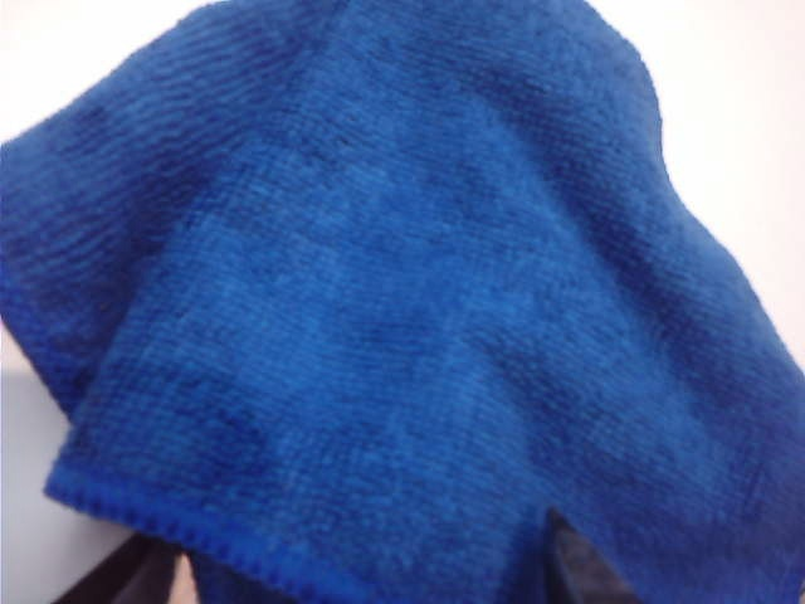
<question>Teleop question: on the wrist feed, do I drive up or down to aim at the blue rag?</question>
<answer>Up.</answer>
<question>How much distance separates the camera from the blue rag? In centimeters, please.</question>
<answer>10.7 centimetres.</answer>
